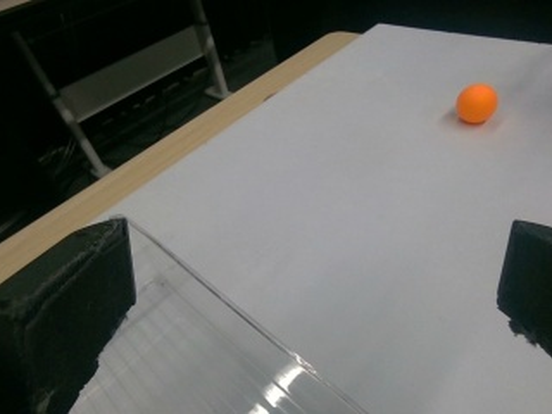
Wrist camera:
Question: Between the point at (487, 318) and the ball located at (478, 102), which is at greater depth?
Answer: The ball located at (478, 102) is deeper.

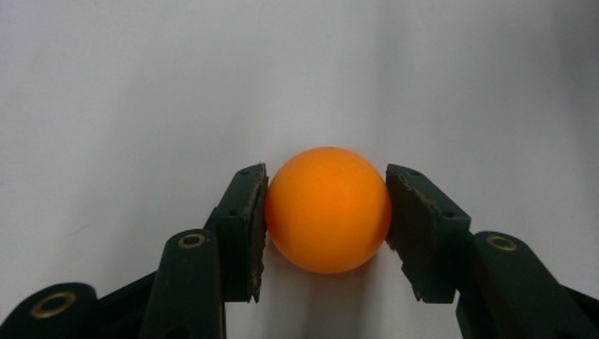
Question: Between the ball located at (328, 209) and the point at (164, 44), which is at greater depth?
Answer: The point at (164, 44) is deeper.

